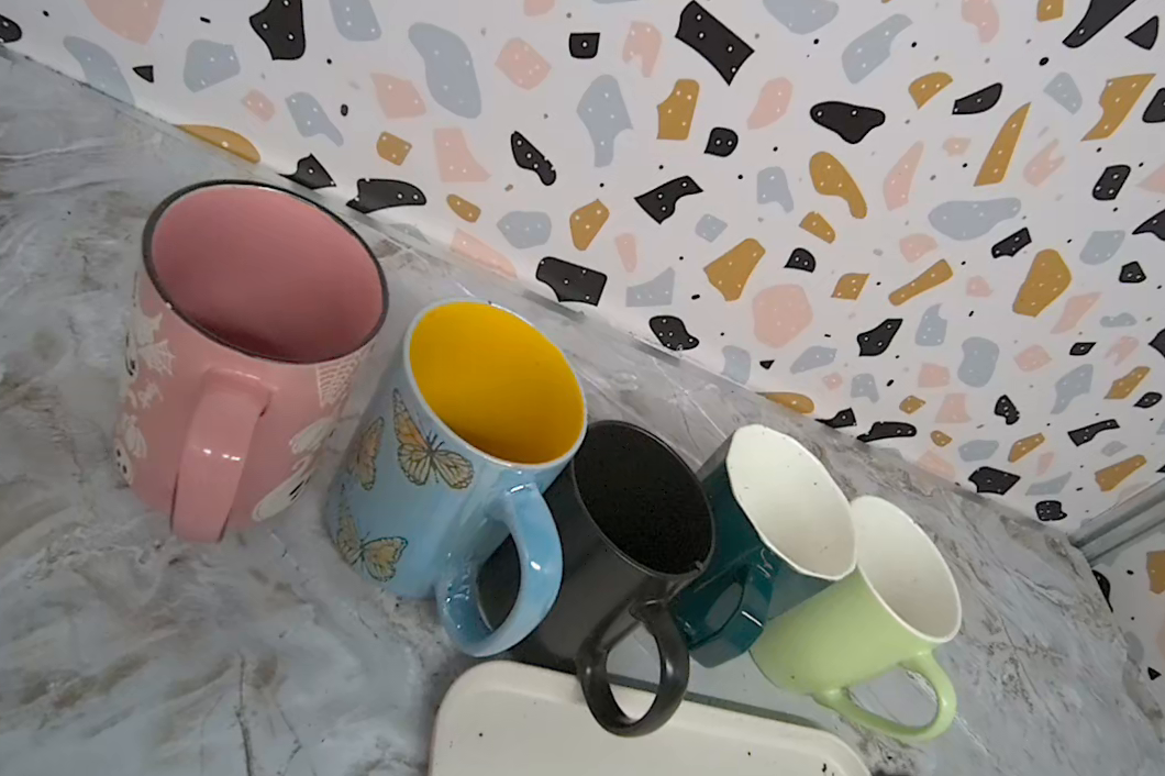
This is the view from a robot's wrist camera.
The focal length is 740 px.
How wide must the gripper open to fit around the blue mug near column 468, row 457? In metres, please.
0.087 m.

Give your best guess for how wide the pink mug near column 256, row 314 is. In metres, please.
0.079 m.

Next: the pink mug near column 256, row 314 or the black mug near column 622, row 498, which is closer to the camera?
The pink mug.

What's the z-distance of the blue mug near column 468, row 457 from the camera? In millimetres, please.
281 mm.

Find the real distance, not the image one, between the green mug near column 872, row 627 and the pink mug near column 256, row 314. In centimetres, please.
33.4 cm.

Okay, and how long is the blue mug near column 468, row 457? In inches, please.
5.0 in.

